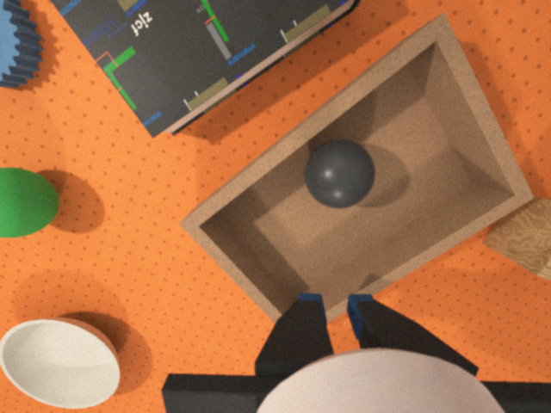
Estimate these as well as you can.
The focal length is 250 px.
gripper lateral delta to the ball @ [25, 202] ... 17.0 cm left
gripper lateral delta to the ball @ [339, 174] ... 0.4 cm right
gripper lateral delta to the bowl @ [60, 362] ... 21.2 cm left
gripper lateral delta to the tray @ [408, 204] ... 6.2 cm right
